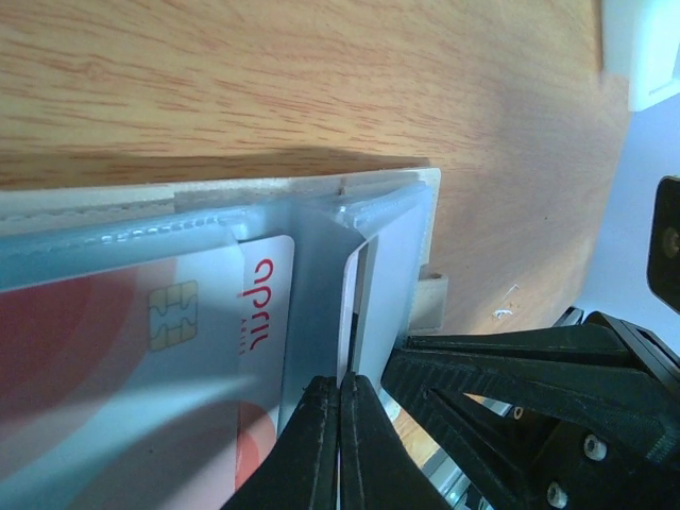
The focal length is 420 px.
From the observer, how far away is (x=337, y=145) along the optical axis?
10.6 centimetres

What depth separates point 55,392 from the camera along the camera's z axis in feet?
0.213

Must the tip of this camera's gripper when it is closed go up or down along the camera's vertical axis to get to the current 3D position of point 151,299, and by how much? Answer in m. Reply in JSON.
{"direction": "up", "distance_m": 0.026}

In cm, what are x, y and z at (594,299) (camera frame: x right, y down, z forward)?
(38.2, 7.0, 61.1)

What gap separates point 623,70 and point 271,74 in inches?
12.03

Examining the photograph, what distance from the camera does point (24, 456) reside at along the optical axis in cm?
6.4

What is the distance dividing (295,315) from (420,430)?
14.0 centimetres

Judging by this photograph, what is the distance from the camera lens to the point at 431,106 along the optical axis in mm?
137

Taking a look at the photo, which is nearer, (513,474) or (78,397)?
(78,397)

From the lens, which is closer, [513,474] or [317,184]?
[317,184]

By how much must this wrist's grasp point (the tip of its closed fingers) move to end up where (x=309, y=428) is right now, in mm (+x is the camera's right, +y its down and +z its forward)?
(-5, -5, -27)

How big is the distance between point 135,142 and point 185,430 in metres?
0.059

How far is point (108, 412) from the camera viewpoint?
0.240 ft

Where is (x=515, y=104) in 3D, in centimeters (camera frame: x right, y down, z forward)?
(8.5, -6.9, 19.5)

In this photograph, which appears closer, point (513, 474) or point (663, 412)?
point (663, 412)

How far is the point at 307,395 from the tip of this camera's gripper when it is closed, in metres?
0.016

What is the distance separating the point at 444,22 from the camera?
0.130 meters

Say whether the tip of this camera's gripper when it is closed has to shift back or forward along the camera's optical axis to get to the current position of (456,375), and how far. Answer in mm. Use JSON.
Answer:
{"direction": "forward", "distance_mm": 35}

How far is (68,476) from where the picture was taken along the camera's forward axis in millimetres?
71

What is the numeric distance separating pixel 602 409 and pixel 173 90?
12.9 cm

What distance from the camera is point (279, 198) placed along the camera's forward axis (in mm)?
94

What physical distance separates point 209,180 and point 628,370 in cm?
13.0

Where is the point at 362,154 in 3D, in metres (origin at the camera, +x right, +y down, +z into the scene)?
(0.007, -0.027, 0.115)

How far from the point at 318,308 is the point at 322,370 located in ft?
0.054

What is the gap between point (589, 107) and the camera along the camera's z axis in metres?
0.317

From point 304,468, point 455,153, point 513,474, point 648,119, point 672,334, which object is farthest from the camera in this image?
point 672,334

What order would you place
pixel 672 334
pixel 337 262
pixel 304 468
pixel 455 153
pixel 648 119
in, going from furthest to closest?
pixel 672 334, pixel 648 119, pixel 455 153, pixel 337 262, pixel 304 468
